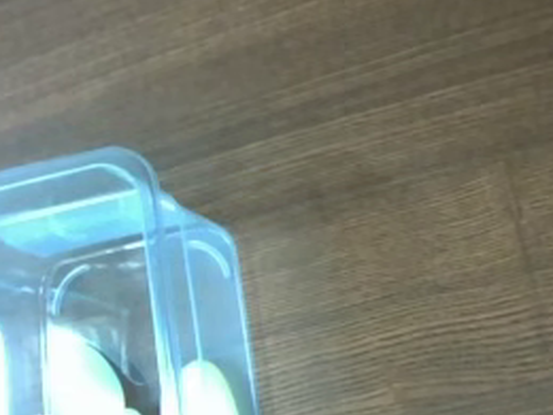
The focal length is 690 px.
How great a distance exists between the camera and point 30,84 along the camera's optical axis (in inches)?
16.80

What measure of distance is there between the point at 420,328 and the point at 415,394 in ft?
0.10

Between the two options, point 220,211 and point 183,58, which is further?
point 183,58

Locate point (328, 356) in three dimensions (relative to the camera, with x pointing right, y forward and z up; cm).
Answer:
(2.6, 33.3, -7.1)

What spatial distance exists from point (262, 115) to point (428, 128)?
8.9 cm

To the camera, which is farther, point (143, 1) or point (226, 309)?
point (143, 1)

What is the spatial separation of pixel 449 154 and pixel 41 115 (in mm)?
233

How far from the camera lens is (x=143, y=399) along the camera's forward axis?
1.181ft

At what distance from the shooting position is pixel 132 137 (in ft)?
1.30

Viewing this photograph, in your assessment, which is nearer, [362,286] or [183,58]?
[362,286]

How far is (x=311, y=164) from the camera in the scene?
356 mm

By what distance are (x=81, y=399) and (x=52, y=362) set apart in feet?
0.09

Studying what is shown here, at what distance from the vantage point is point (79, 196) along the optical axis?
1.024ft

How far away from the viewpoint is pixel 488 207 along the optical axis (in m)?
0.32

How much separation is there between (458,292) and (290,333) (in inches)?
3.33

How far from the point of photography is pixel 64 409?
0.37 meters

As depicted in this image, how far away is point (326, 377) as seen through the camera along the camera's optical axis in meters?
0.33

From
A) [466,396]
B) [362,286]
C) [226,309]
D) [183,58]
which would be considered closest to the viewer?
[466,396]

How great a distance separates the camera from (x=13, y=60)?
0.43m

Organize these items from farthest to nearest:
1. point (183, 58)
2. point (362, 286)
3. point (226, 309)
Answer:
point (183, 58), point (226, 309), point (362, 286)

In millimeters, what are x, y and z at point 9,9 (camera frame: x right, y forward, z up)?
(-154, 444, 118)

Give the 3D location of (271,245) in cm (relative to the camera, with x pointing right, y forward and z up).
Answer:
(-0.1, 35.5, -1.9)

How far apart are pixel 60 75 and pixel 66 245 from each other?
10.1 cm
